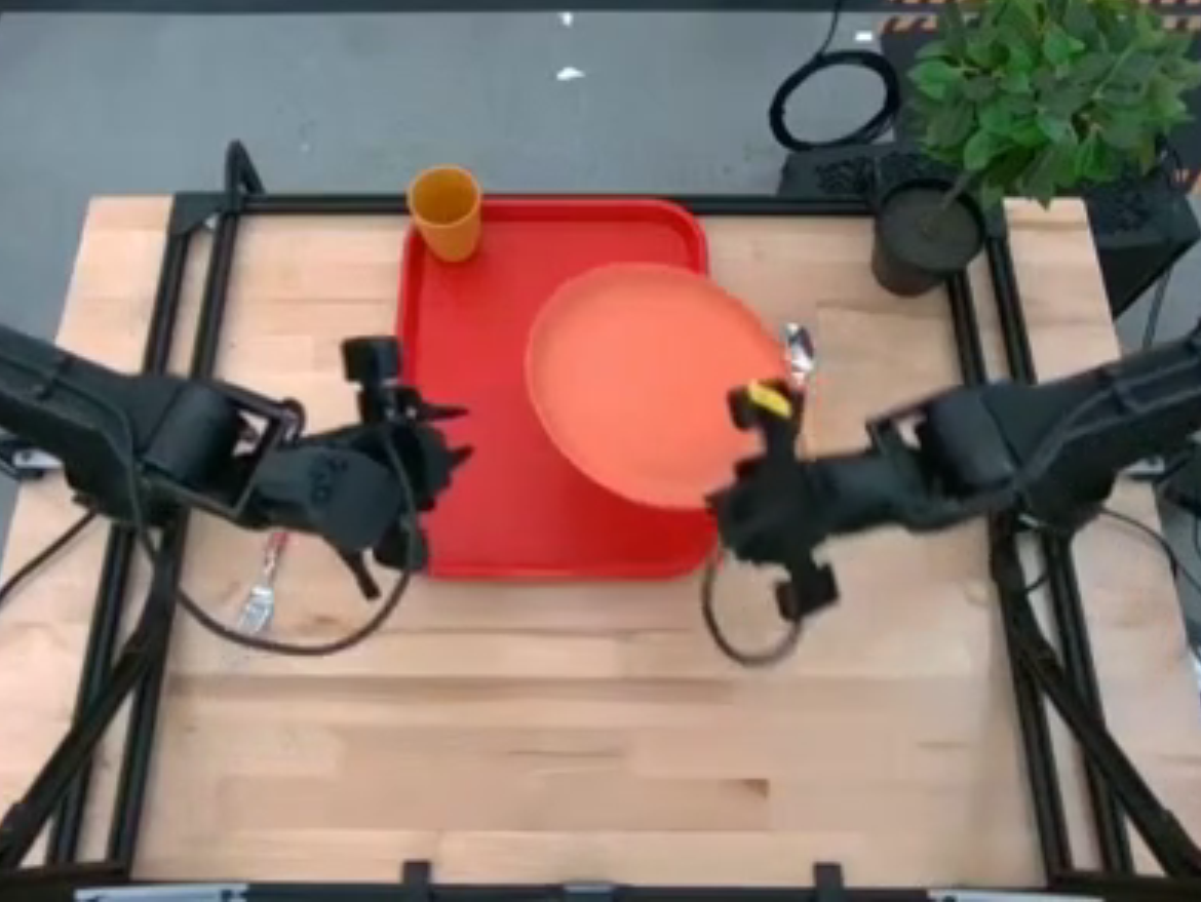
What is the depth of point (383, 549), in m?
0.757
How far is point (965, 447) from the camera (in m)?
0.612
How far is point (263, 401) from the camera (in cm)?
65.3
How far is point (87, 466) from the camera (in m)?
0.871
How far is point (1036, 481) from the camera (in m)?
0.907
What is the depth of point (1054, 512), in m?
0.893
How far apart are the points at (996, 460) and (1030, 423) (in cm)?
3.5
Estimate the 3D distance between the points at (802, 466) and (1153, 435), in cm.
36.3
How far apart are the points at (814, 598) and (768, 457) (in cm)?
11.0
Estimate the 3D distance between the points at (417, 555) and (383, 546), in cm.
3.2
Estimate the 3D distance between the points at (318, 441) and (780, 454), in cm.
34.5
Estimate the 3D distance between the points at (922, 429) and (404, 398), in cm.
37.3
